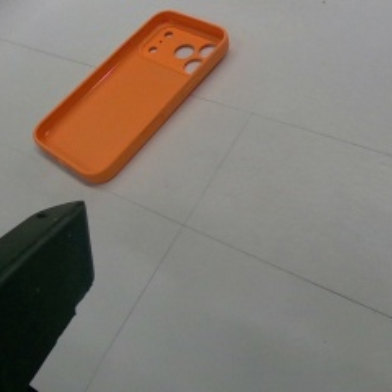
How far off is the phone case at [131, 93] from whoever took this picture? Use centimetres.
The camera is 27.4 cm from the phone case at [131, 93].

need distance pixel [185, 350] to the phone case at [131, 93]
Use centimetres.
Roughly 18.6 cm in a straight line.

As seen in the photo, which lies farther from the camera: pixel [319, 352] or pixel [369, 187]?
Pixel [369, 187] is further away.

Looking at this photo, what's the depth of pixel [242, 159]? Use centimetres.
Its depth is about 22.8 cm.

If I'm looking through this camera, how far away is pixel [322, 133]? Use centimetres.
I'd estimate 22.4 cm.

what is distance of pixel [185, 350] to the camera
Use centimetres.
I'd say 18.1 cm.

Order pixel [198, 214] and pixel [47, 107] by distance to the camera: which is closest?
It's pixel [198, 214].

